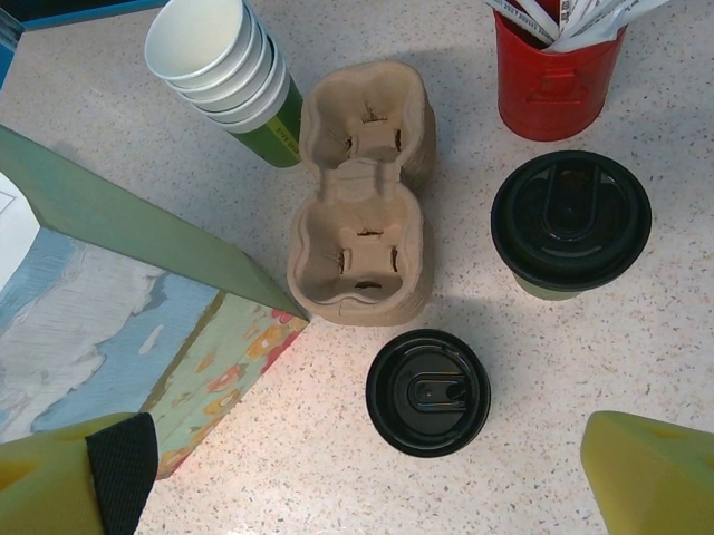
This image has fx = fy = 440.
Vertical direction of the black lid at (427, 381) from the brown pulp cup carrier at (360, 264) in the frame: down
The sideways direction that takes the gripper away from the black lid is left.
